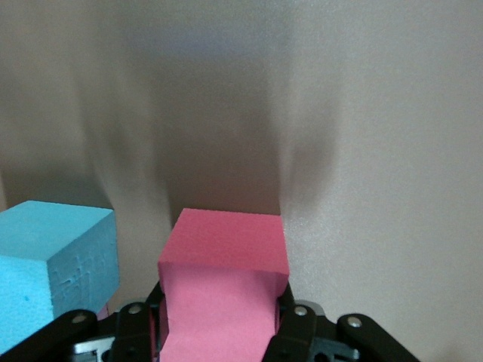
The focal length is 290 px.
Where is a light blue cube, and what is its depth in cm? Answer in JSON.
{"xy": [59, 268], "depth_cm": 13.9}
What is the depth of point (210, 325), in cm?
13.4
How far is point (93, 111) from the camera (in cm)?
16.8
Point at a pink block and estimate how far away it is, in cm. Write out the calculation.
Location: (223, 264)
Edges: (161, 285), (285, 285)
Span in the image = 285 - 161 = 124 px
Physical span ≈ 5.4 cm
Depth = focal length × physical span / span in the image = 290 × 5.4 / 124 = 12.6 cm
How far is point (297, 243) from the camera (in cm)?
18.4
